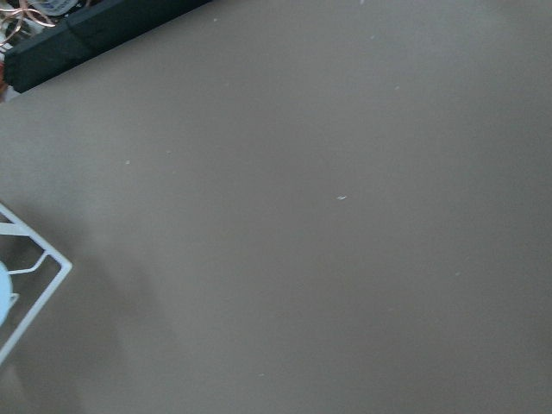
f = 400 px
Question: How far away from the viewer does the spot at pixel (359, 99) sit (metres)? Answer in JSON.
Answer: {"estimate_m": 0.416}

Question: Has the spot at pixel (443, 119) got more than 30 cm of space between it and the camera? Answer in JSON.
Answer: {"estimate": true}

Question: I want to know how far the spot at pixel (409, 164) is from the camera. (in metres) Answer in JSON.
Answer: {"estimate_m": 0.405}

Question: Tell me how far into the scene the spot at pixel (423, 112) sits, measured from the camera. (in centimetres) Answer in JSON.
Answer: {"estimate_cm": 41.0}

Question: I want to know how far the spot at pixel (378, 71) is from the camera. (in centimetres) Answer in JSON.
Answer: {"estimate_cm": 41.9}

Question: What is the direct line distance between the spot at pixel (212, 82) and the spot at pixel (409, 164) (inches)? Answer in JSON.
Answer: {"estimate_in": 8.8}

